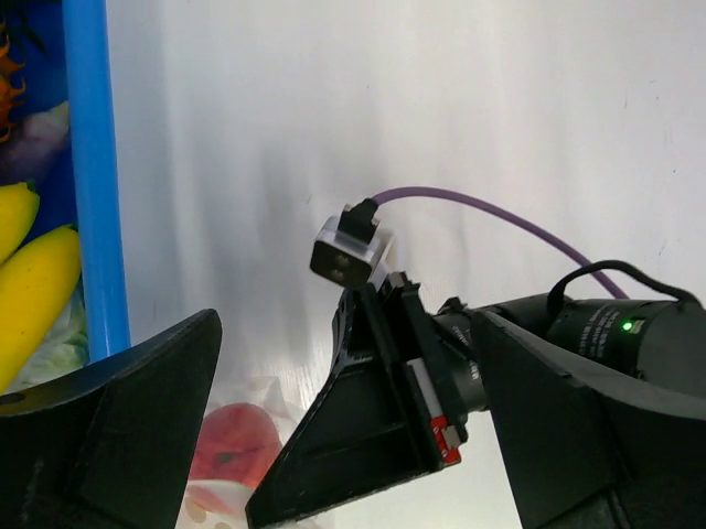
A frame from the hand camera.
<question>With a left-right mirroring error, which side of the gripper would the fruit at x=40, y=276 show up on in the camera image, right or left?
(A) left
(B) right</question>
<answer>B</answer>
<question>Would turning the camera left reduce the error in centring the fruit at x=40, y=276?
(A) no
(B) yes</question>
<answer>B</answer>
